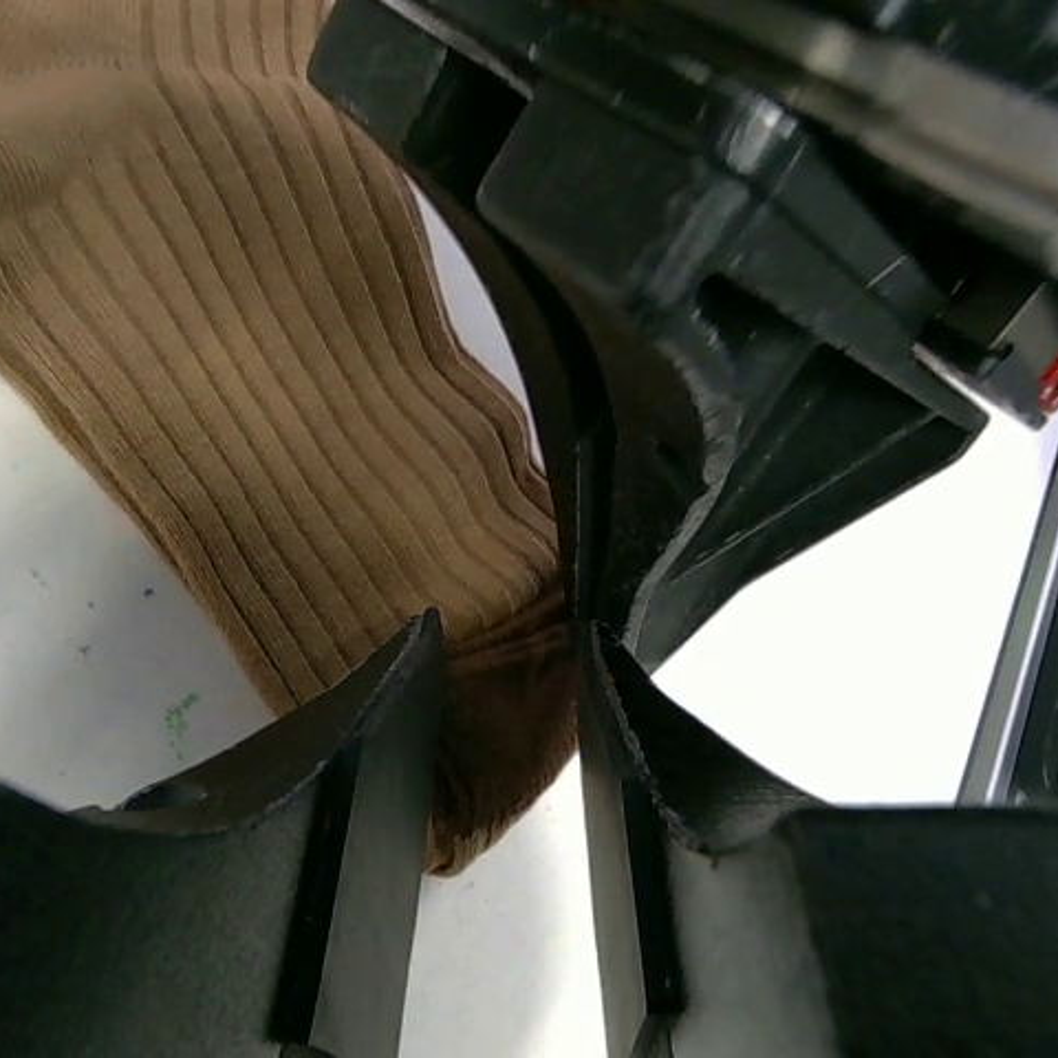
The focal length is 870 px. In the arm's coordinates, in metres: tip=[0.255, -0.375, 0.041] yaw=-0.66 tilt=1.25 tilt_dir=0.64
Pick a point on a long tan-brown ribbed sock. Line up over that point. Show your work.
Long tan-brown ribbed sock: pixel (115, 186)
Where the gripper would land: (420, 652)
Error right in the picture ≈ -0.069 m
Error up in the picture ≈ 0.072 m
Picture right, in the arm's axes = (cos(yaw), sin(yaw)) = (cos(-0.66), sin(-0.66)) = (0.790, -0.613)
Picture up, in the arm's axes = (-sin(yaw), cos(yaw)) = (0.613, 0.790)
Move = error right × picture right + error up × picture up = -0.069 × (0.790, -0.613) + 0.072 × (0.613, 0.790) = (-0.010, 0.099) m
Goal = tip + move = (0.255, -0.375) + (-0.010, 0.099) = (0.245, -0.276) m
Distance to move = √((-0.010)² + 0.099²) = 0.100 m
Already lined up (within 0.02 m)? 0.100 ≥ 0.02, so no
